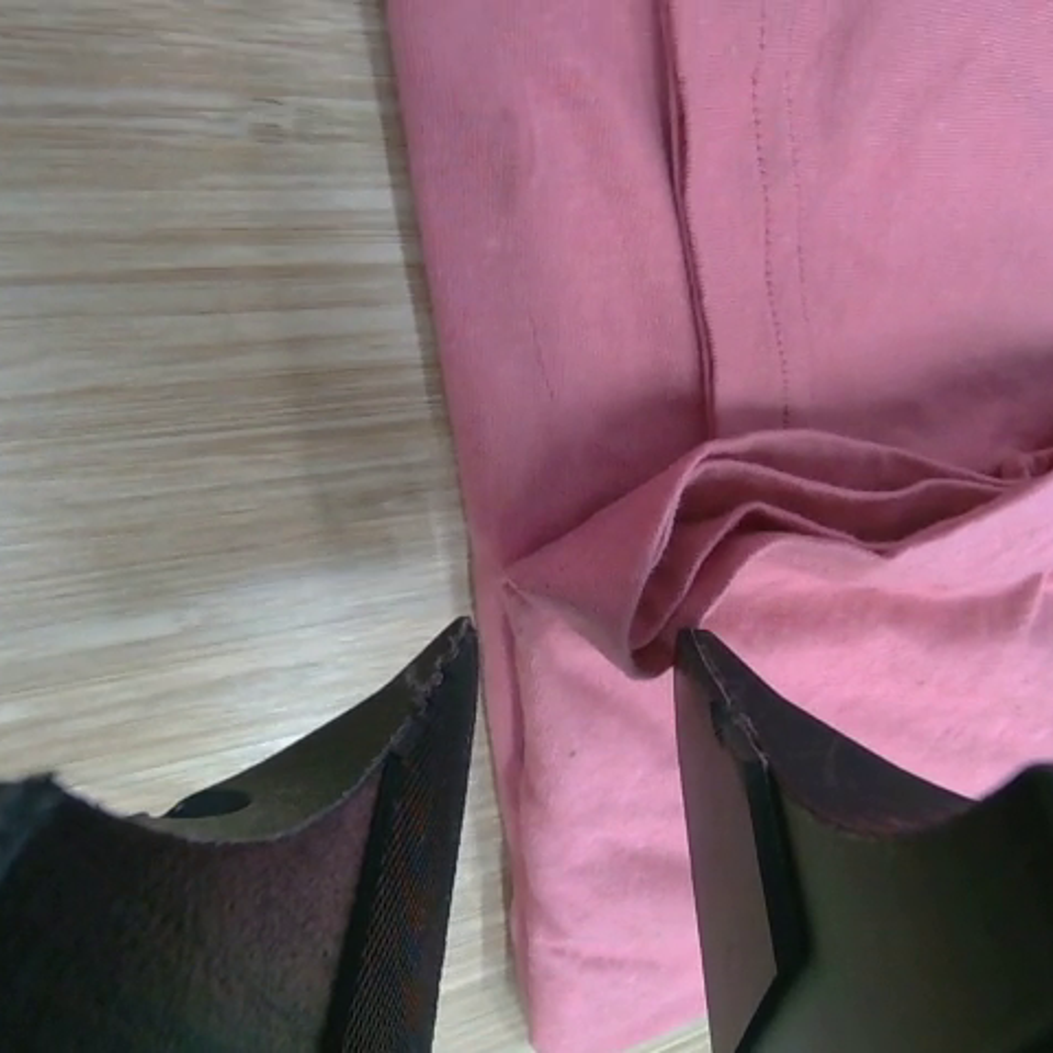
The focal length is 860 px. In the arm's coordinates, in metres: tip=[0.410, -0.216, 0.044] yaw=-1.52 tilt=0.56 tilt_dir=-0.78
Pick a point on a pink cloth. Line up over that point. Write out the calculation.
Pink cloth: pixel (869, 334)
Going straight down, the gripper lands at: (575, 628)
Error right in the picture ≈ 0.072 m
Error up in the picture ≈ 0.039 m
Picture right, in the arm's axes = (cos(yaw), sin(yaw)) = (cos(-1.52), sin(-1.52)) = (0.051, -0.999)
Picture up, in the arm's axes = (-sin(yaw), cos(yaw)) = (0.999, 0.051)
Move = error right × picture right + error up × picture up = 0.072 × (0.051, -0.999) + 0.039 × (0.999, 0.051) = (0.043, -0.070) m
Target = tip + move = (0.410, -0.216) + (0.043, -0.070) = (0.453, -0.286) m
Length of the move = √(0.043² + (-0.070)²) = 0.082 m
Lined up before moving (within 0.02 m)? 0.082 ≥ 0.02, so no
